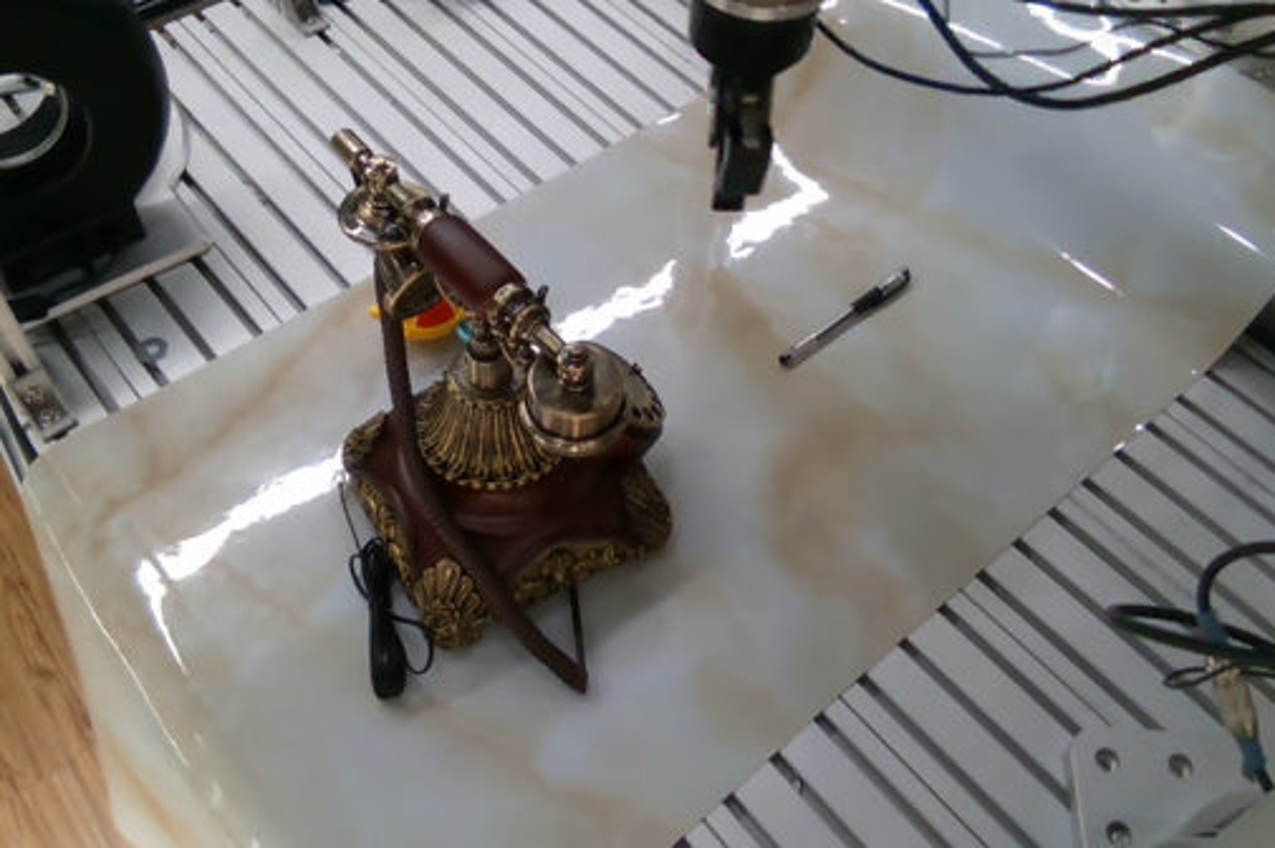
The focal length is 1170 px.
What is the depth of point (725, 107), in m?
0.704
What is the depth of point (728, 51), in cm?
65.8
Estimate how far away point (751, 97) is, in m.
0.681
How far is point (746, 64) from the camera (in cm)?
66.2
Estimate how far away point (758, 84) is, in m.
0.674
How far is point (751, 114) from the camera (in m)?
0.677
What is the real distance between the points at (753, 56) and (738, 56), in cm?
0.9
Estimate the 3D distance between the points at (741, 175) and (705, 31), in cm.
9.5
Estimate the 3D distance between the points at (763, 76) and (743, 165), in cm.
5.2
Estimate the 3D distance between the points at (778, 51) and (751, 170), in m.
0.072
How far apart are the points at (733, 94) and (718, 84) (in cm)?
2.3
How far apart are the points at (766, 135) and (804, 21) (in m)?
0.065
